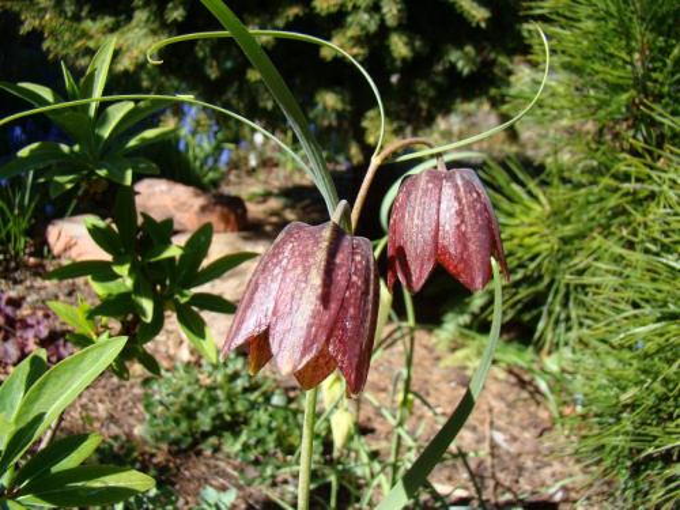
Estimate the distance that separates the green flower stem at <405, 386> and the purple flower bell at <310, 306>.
Approximately 4.8 in
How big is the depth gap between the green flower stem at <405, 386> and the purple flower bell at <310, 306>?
Approximately 4.4 in
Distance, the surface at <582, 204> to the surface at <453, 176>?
Approximately 8.4 in
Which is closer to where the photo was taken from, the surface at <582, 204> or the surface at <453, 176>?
The surface at <453, 176>
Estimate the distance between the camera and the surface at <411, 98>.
Approximately 21.2 in
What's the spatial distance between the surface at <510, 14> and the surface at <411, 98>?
Approximately 2.5 in
